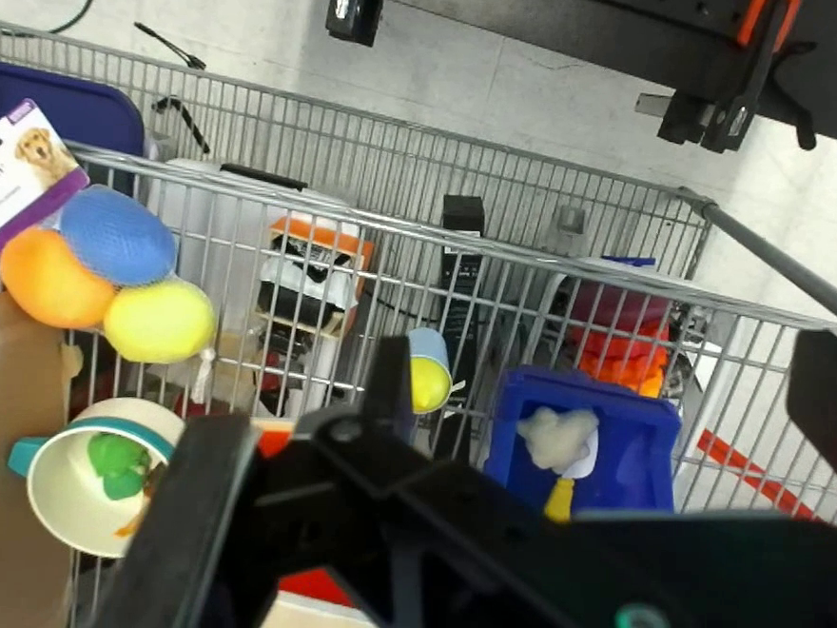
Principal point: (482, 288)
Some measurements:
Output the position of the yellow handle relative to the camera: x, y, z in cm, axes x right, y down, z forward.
(7.5, 19.0, 61.9)
